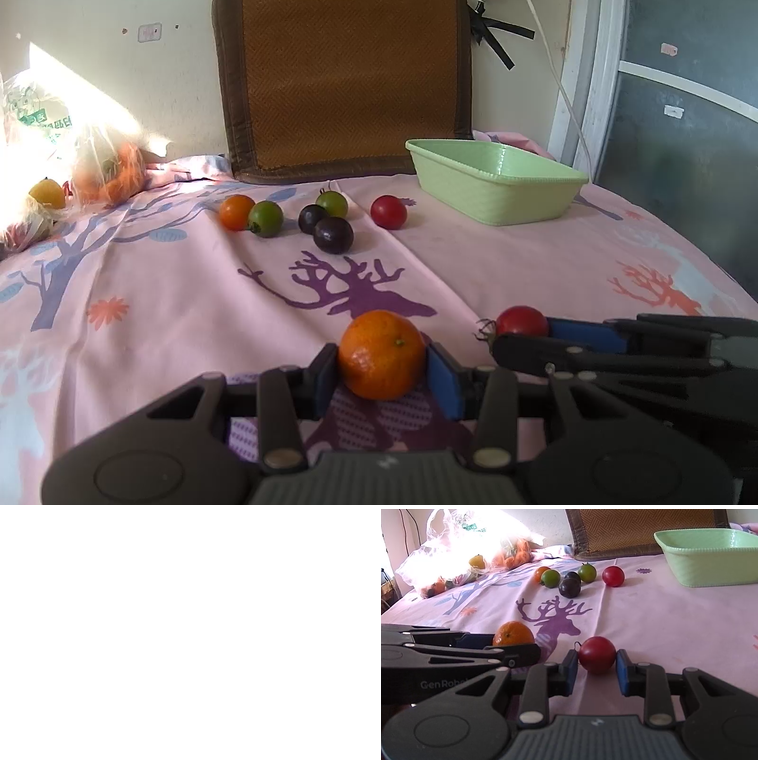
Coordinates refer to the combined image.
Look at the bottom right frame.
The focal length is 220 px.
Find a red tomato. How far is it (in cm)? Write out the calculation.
Pixel: (597, 655)
Edge pixels: (583, 642), (611, 667)
Size in the image = √((611 − 583)² + (667 − 642)²) = 38 px
Real size ≈ 2.5 cm
Depth = focal length × real size / size in the image = 220 × 2.5 / 38 = 14.5 cm
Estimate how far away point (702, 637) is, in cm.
17.7
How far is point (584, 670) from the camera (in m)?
0.15
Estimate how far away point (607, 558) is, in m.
0.46
